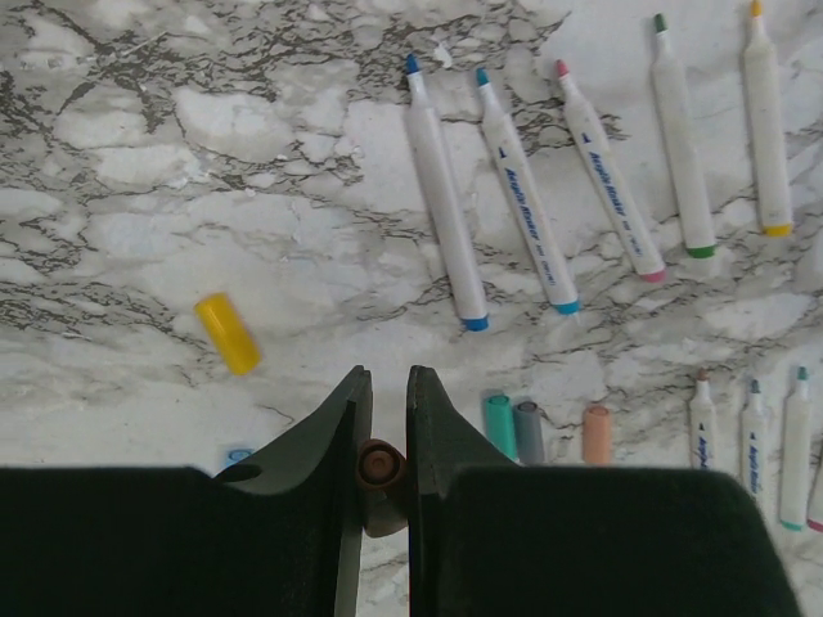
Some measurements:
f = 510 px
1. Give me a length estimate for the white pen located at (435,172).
11.0 centimetres
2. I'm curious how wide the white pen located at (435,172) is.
1.3 centimetres
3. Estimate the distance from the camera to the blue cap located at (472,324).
21.6 centimetres
